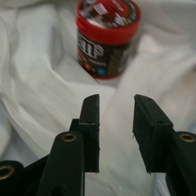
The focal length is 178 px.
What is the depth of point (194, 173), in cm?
5.1
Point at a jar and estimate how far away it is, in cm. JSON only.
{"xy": [109, 37], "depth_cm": 16.2}
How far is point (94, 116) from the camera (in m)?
0.080
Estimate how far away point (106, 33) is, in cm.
15.9
